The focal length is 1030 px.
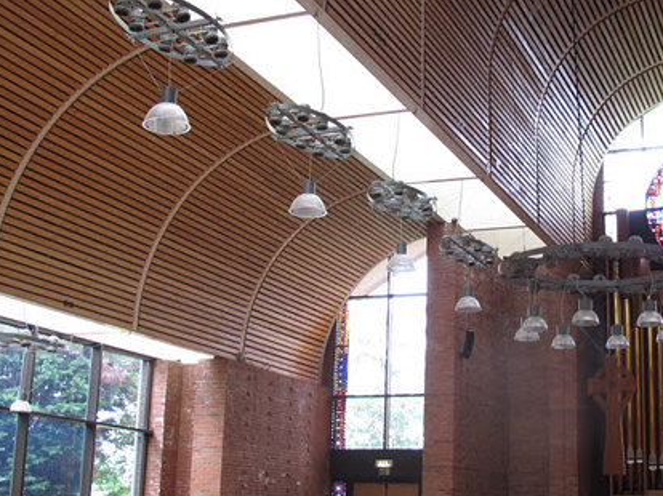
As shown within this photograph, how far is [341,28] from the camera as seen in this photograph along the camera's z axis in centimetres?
980

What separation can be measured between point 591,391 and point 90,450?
7829 millimetres

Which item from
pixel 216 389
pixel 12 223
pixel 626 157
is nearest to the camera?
pixel 12 223

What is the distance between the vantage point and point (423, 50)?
1157 centimetres

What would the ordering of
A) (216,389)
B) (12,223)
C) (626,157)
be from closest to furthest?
(12,223)
(216,389)
(626,157)

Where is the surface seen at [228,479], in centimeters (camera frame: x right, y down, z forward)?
(-162, 364, 1636)

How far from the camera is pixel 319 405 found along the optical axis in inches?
756

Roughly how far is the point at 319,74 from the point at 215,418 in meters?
6.92

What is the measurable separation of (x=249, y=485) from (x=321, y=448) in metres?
2.54

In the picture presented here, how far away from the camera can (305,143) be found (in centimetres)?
946

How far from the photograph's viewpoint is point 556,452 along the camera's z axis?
57.6 ft

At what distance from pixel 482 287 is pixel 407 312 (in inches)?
79.5

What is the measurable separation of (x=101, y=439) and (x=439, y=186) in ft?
21.6

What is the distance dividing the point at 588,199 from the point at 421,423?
524 centimetres

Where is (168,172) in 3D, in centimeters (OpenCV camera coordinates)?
(-216, -101, 1399)

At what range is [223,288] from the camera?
16313 millimetres

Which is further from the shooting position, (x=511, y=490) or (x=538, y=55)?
(x=511, y=490)

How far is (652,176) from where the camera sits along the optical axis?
763 inches

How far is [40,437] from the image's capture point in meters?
15.3

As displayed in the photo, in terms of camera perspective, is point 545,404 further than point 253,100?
Yes

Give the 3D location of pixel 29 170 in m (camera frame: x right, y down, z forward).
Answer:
(-3.49, -0.90, 12.27)

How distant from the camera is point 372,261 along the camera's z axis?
61.9 feet

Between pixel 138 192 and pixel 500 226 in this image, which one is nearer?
pixel 138 192
